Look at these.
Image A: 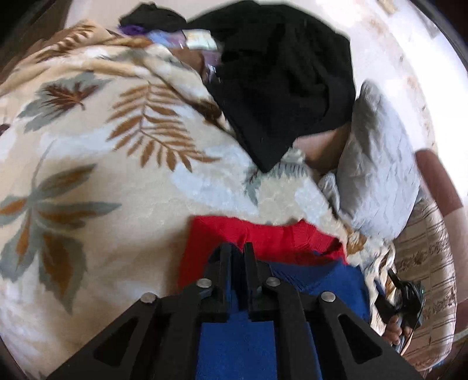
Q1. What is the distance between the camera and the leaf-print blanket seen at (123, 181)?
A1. 14.7cm

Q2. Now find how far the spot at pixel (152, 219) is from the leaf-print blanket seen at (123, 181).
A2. 4.7cm

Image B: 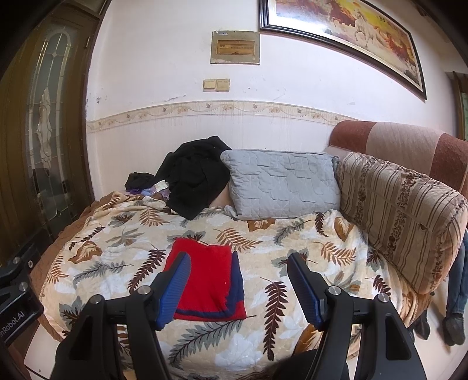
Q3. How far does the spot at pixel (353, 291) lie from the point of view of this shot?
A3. 37.8cm

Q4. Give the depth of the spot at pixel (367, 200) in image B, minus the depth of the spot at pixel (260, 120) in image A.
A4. 33.9cm

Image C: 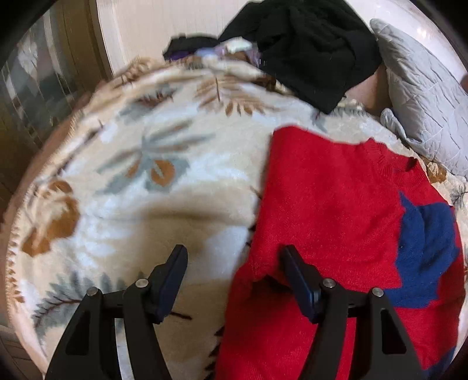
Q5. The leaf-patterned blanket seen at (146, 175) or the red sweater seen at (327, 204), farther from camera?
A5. the leaf-patterned blanket

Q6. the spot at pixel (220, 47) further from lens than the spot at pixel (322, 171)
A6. yes

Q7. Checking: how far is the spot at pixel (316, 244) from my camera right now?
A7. 12.0cm

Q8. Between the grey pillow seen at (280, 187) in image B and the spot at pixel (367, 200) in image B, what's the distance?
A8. 40.6cm

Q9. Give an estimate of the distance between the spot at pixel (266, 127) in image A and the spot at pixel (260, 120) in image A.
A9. 1.6cm

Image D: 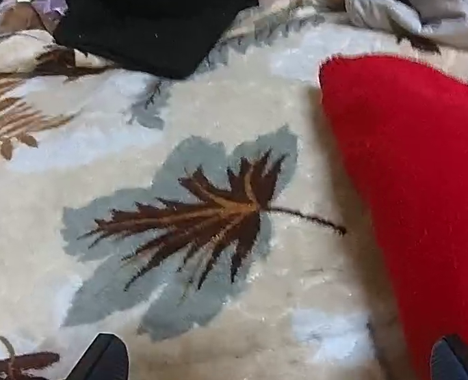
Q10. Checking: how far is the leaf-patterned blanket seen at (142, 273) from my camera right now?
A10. 20.0cm

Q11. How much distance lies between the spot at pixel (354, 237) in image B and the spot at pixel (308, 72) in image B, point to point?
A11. 108.9cm

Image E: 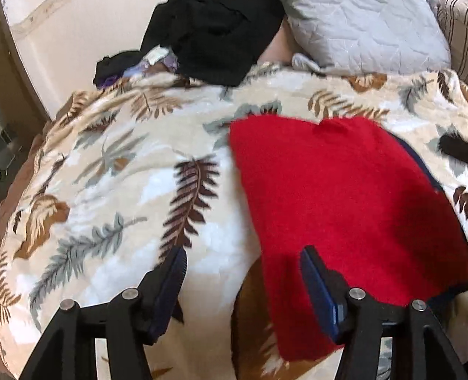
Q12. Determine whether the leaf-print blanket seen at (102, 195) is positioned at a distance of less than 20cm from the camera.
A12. no

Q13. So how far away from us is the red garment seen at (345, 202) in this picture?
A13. 16.6cm

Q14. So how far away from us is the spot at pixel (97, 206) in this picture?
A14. 28.2cm

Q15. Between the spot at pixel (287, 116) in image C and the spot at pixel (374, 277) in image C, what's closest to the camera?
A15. the spot at pixel (374, 277) in image C

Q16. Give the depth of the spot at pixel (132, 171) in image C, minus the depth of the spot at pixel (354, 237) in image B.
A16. -41.6cm

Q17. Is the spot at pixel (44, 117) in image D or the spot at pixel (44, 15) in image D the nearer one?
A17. the spot at pixel (44, 117) in image D

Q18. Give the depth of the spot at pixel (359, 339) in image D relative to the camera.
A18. 15.8cm

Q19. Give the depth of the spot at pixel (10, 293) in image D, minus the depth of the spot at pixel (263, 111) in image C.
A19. -4.8cm

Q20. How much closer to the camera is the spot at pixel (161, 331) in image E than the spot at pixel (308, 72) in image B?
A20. 83.8cm

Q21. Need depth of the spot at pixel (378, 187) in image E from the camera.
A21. 17.2cm

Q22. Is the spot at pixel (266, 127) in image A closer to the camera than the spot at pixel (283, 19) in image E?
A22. yes

